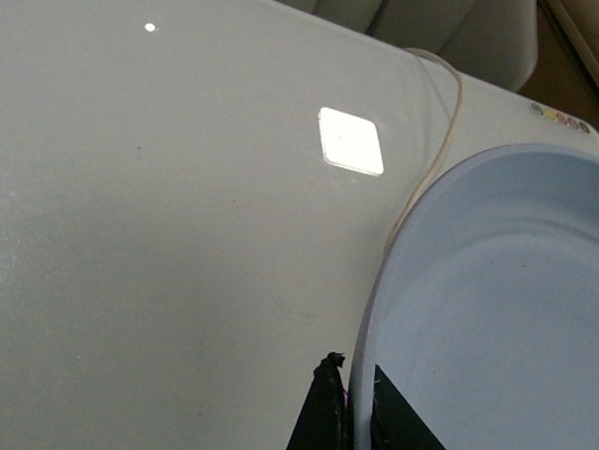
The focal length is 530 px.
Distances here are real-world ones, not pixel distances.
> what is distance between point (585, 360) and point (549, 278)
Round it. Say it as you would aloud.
One inch.
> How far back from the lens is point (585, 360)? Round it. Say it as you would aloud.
Six inches.
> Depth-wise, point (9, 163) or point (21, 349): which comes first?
Point (21, 349).
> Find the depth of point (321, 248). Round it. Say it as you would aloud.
Eighteen inches.
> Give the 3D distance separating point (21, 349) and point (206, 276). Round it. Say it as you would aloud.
Five inches.
